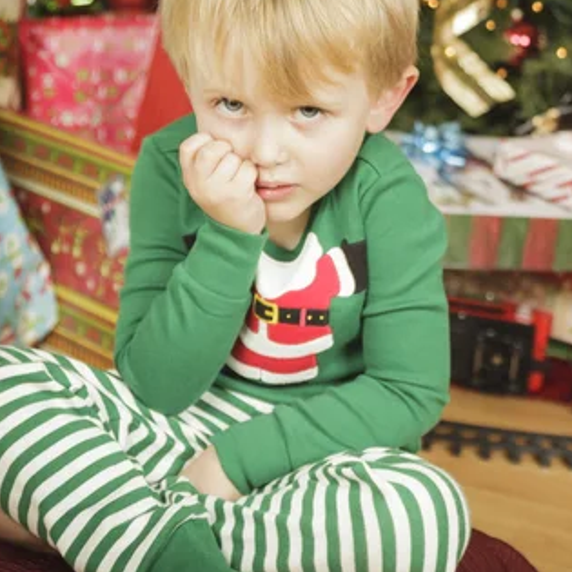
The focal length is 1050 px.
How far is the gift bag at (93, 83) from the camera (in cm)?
161.4
